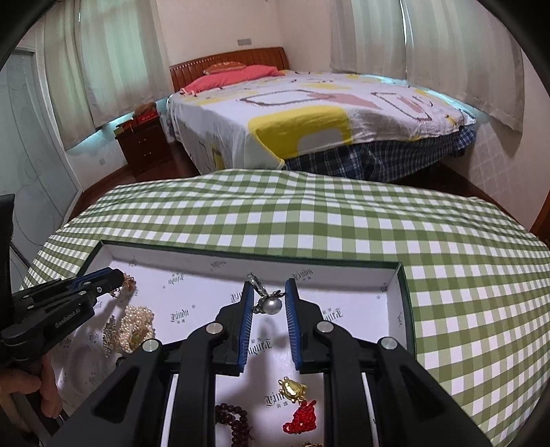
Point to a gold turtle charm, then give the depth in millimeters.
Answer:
[292,389], 111 millimeters

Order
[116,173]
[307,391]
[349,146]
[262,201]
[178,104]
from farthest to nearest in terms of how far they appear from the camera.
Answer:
[116,173]
[178,104]
[349,146]
[262,201]
[307,391]

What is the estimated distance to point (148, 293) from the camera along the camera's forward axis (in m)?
0.185

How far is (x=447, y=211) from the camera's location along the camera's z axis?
22.2cm

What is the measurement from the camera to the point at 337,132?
0.367m

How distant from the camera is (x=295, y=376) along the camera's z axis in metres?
0.121

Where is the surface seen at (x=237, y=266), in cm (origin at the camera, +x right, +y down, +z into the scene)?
(-2.6, 2.5, 17.3)

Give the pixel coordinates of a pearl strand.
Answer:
[138,327]

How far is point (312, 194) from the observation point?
0.279m

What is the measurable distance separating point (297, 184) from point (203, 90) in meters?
1.683

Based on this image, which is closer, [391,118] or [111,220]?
[111,220]

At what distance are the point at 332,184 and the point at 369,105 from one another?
0.346 m

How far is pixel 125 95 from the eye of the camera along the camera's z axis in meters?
1.362

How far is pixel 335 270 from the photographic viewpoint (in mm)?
152

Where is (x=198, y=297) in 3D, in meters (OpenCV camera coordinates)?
(-0.062, 0.055, 0.176)

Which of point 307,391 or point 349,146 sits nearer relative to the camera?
point 307,391

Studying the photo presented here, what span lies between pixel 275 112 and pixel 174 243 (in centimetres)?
29.6

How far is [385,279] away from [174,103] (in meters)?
1.757

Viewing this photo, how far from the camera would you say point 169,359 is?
0.198ft
